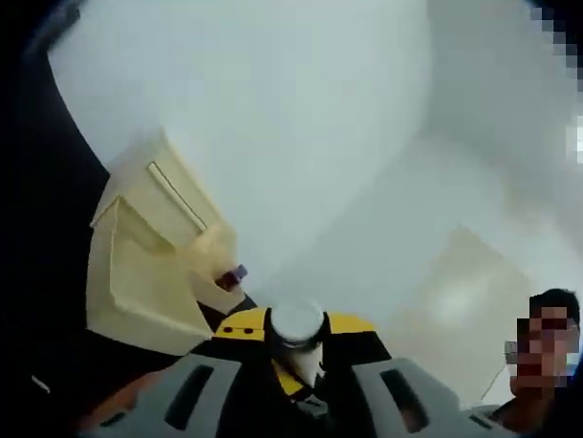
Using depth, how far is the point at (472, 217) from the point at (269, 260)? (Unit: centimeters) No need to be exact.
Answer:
~100 cm
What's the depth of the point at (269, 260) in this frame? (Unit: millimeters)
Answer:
~784 mm
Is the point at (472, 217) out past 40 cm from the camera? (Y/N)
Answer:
Y
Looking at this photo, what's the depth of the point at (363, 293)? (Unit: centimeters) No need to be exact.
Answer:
~71 cm
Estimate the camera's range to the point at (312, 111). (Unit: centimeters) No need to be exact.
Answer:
~52 cm
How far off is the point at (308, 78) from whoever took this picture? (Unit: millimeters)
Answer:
~450 mm
